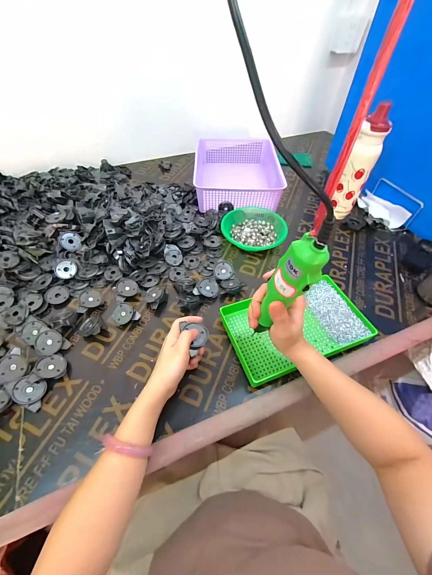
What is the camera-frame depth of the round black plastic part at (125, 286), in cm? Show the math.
Edge pixels: (115, 288), (139, 288)
Real span across the line of sight ≈ 4.9 cm
Span in the image = 139 - 115 = 24 px
Focal length ≈ 240 px
Depth = focal length * real span / span in the image = 240 * 4.9 / 24 = 49.0 cm
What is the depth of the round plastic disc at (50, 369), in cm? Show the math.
Edge pixels: (27, 376), (67, 365)
Real span across the line of sight ≈ 6.9 cm
Span in the image = sqrt((67 - 27)^2 + (376 - 365)^2) = 41 px
Depth = focal length * real span / span in the image = 240 * 6.9 / 41 = 40.4 cm
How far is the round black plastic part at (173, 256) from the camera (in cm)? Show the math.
Edge pixels: (173, 244), (173, 266)
Real span across the line of sight ≈ 5.2 cm
Span in the image = 266 - 244 = 22 px
Depth = focal length * real span / span in the image = 240 * 5.2 / 22 = 56.7 cm
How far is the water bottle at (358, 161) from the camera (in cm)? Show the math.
Edge pixels: (388, 102), (337, 220)
Real span across the line of sight ≈ 31.7 cm
Span in the image = sqrt((388 - 337)^2 + (220 - 102)^2) = 129 px
Depth = focal length * real span / span in the image = 240 * 31.7 / 129 = 59.0 cm
